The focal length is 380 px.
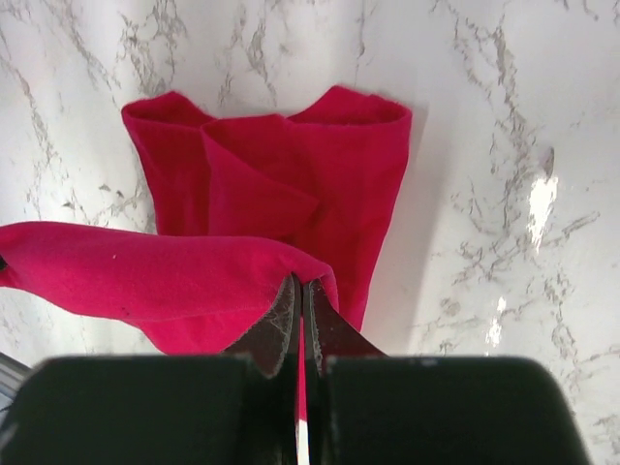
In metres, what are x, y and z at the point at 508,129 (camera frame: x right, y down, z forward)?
(0.109, -0.057, 0.205)

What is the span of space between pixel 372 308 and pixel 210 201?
141 mm

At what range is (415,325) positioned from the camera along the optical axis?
0.869ft

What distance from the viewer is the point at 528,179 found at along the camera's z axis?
208 millimetres

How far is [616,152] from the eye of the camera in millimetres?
188

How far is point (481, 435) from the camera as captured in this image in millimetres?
30

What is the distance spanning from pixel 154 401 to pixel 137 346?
0.44 m

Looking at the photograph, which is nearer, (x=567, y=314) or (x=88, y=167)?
(x=567, y=314)

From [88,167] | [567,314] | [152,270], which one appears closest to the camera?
[152,270]

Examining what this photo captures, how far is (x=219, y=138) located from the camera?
253mm

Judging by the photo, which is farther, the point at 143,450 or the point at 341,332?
the point at 341,332

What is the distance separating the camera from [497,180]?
0.704 ft

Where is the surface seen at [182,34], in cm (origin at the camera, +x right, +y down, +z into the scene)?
(-9.1, -14.4, 27.1)

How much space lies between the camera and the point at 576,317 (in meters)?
0.22

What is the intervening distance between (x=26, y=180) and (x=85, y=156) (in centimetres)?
11.1

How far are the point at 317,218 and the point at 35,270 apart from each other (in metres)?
0.16

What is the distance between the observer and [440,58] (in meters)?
0.21

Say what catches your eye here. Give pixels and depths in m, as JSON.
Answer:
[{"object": "cloth", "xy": [291, 184], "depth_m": 0.245}]
